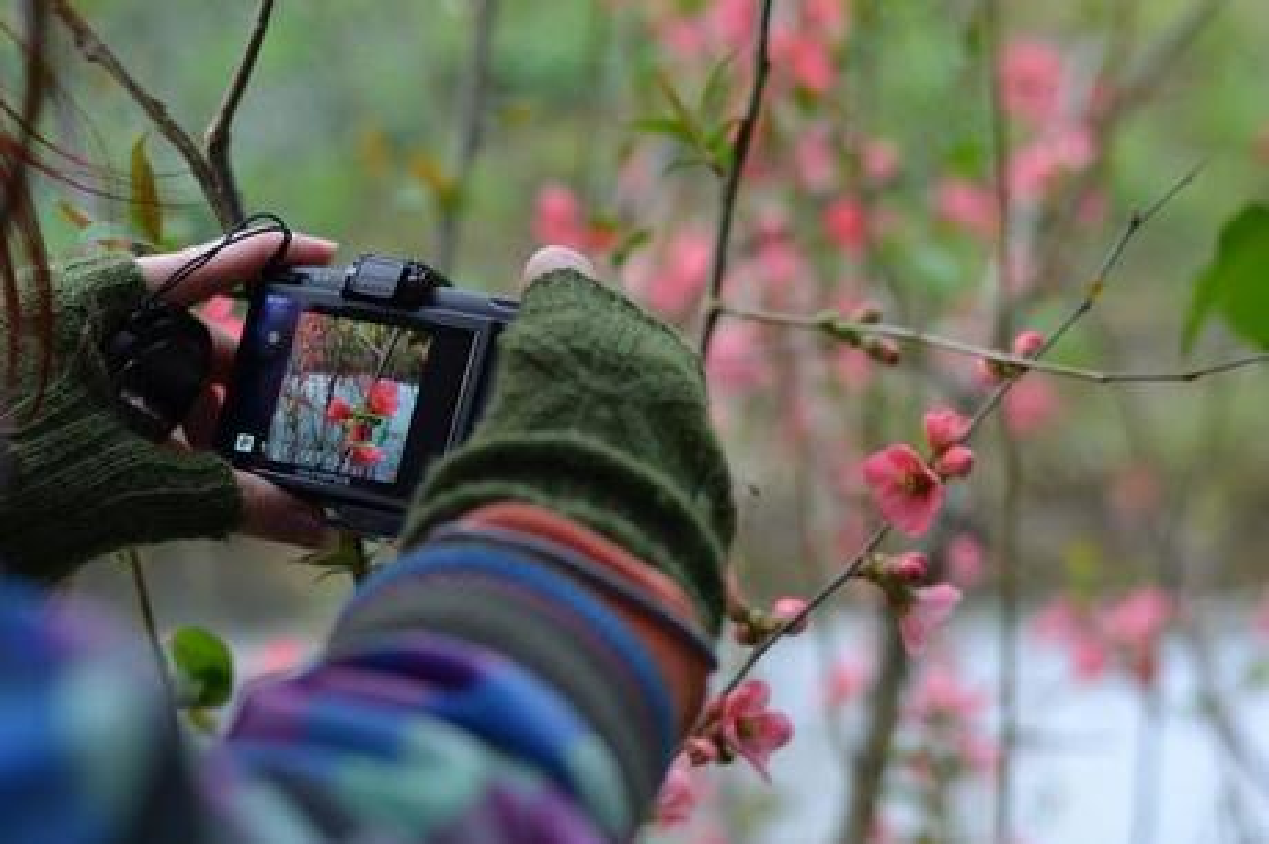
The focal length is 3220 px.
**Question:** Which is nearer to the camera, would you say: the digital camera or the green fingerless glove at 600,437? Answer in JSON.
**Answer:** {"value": "green fingerless glove"}

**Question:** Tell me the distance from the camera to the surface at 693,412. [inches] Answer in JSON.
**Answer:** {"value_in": 36.5}

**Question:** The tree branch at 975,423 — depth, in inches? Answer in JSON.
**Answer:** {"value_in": 46.1}

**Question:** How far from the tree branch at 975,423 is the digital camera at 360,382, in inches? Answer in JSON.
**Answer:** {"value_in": 9.2}

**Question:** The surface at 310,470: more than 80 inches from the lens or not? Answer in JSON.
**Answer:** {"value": false}

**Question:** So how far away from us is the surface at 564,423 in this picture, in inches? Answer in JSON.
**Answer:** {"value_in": 35.6}

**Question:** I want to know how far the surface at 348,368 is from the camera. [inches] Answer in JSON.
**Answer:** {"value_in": 42.8}

